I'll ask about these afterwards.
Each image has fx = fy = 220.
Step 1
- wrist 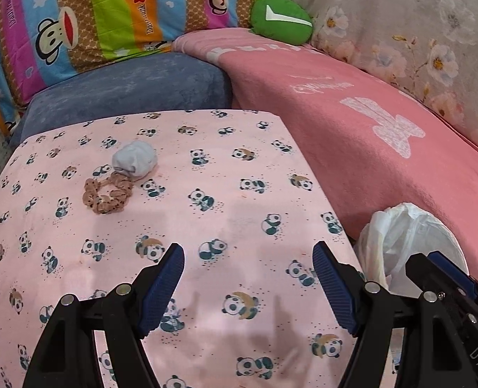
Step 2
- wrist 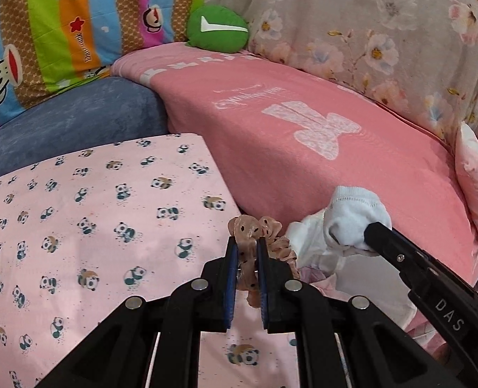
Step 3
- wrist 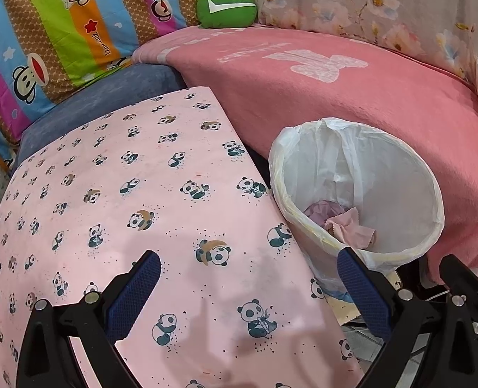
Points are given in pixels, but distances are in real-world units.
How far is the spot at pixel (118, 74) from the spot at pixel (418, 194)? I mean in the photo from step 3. A string stretched from the spot at pixel (118, 74) to the spot at pixel (418, 194) would measure 113.6cm.
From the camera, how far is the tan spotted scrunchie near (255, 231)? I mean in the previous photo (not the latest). The distance from the camera to the tan spotted scrunchie near (255, 231) is 11.1cm.
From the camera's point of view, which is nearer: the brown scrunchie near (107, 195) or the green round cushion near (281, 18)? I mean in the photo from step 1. Between the brown scrunchie near (107, 195) and the green round cushion near (281, 18), the one closer to the camera is the brown scrunchie.
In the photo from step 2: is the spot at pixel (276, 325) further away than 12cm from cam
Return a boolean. false
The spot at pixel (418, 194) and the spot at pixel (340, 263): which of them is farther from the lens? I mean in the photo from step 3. Comparing the spot at pixel (340, 263) and the spot at pixel (418, 194), the more distant object is the spot at pixel (418, 194).
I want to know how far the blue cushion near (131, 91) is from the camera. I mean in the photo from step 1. Measured from the camera, the blue cushion near (131, 91) is 51.0cm away.
